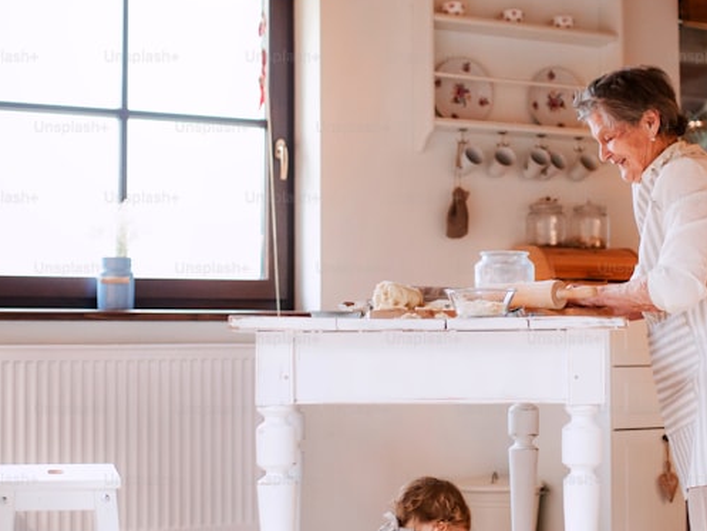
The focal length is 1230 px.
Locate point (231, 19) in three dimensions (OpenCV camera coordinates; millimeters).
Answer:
(-414, -837, 4257)

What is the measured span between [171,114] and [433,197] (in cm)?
92

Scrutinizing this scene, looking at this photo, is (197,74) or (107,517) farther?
(197,74)

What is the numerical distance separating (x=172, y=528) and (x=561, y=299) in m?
1.74

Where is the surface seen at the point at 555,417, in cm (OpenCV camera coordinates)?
(68, 51, 409)

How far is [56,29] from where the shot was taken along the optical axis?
402cm

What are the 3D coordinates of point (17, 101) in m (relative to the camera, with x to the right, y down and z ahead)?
(-1.04, -0.51, 3.94)

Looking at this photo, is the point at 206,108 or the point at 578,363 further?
the point at 206,108

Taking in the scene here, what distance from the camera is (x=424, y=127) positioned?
4.20 meters

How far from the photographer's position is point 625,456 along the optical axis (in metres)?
3.82

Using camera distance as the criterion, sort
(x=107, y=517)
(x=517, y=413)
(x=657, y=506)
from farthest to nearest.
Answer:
(x=657, y=506)
(x=517, y=413)
(x=107, y=517)

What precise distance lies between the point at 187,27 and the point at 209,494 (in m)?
1.55

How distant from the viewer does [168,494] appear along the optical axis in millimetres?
3782

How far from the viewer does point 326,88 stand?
4.12 metres

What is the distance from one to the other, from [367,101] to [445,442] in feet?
3.93

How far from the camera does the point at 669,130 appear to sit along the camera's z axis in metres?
2.64

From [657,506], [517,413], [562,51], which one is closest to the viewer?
[517,413]

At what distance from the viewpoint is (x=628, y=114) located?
2.61 m

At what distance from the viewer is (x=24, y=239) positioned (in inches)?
155

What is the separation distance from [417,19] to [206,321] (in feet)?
4.09

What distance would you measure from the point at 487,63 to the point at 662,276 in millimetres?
2159

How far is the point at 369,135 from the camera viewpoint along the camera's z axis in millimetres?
4176
